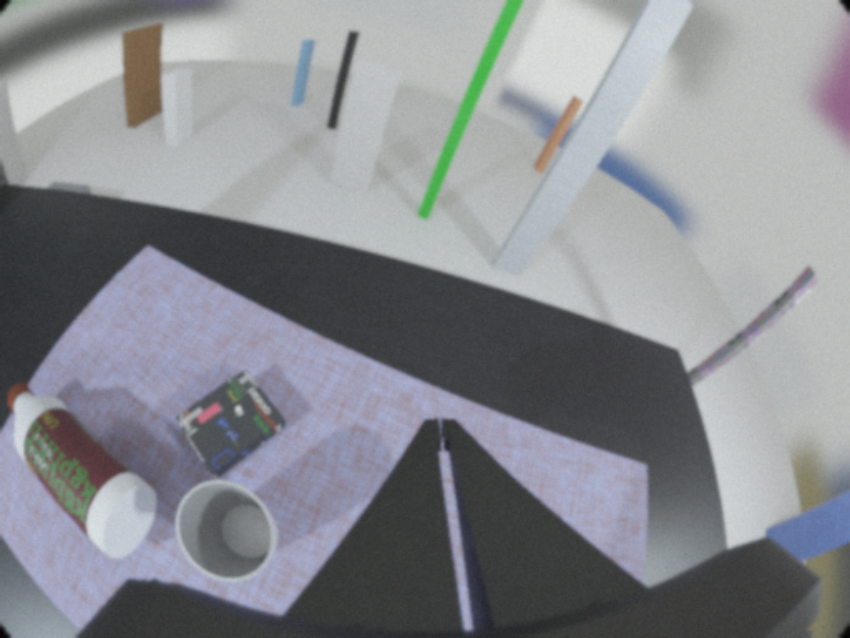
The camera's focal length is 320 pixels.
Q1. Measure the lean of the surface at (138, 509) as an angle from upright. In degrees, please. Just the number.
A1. 0

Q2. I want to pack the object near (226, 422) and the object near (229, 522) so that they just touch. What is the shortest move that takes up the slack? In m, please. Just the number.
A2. 0.022

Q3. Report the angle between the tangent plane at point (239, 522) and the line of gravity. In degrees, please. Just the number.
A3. 90

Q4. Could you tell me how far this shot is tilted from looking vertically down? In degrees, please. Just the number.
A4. 42

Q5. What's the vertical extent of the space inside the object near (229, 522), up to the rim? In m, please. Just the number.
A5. 0.073

